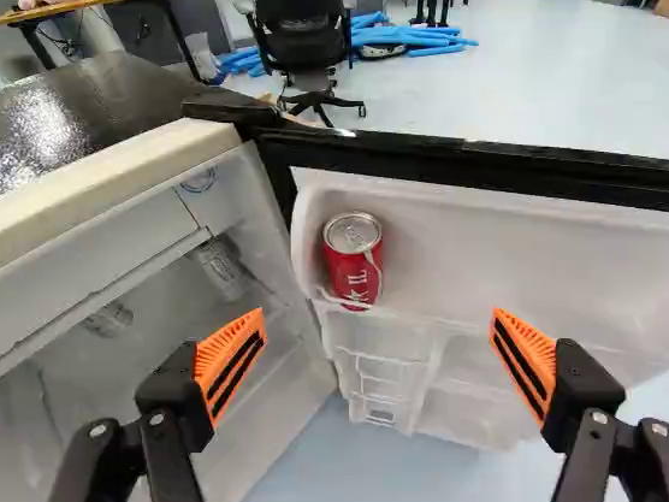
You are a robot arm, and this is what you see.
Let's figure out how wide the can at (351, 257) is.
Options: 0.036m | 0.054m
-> 0.054m
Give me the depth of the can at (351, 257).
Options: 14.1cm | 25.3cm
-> 25.3cm
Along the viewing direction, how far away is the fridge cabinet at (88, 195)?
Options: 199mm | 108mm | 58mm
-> 199mm
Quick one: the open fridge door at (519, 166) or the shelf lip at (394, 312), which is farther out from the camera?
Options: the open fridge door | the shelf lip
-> the shelf lip
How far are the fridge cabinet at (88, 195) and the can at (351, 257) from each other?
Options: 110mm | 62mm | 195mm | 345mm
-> 195mm
